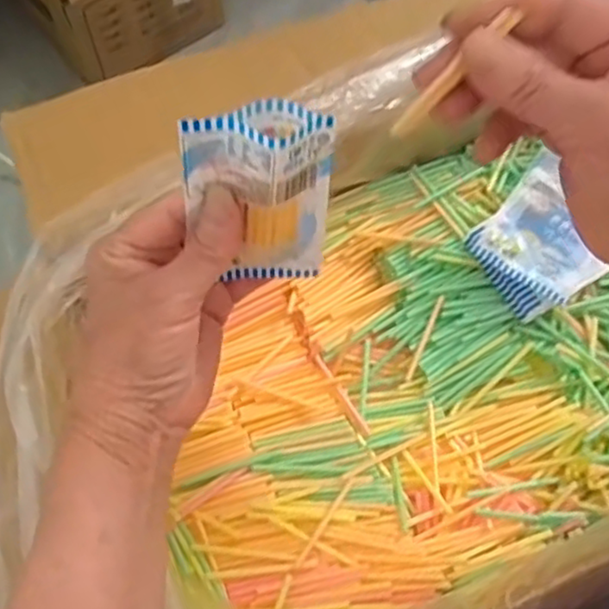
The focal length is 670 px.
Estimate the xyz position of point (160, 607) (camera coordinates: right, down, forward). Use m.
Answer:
(-0.061, 0.129, 0.287)

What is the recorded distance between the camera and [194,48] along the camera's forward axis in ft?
4.395

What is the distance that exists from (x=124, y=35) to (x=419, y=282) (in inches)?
37.93

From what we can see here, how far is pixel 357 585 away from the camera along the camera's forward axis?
37.0 cm

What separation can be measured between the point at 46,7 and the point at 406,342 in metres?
1.013

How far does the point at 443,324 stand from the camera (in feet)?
1.450

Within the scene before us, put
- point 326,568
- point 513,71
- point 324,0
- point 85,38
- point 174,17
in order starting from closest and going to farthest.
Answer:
point 513,71, point 326,568, point 85,38, point 174,17, point 324,0

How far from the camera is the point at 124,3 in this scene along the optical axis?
116.4cm

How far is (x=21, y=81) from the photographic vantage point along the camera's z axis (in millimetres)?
1373

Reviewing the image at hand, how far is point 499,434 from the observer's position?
42.2 centimetres

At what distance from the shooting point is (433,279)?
0.455 metres

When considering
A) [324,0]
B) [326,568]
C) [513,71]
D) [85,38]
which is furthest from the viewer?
[324,0]

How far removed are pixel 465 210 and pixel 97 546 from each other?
0.319m

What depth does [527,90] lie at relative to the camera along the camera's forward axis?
0.247 metres

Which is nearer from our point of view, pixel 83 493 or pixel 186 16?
pixel 83 493

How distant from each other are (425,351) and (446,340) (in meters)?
0.015

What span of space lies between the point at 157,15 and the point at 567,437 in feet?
3.664

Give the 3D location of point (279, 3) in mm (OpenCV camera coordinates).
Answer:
(-55, -649, 1441)

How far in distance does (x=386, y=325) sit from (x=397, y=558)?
0.149 m

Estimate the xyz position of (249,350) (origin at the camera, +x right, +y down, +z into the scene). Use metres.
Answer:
(-0.037, 0.031, 0.450)

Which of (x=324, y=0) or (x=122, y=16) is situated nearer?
(x=122, y=16)

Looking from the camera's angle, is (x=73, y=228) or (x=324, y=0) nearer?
(x=73, y=228)

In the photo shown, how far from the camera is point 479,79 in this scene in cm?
25.2
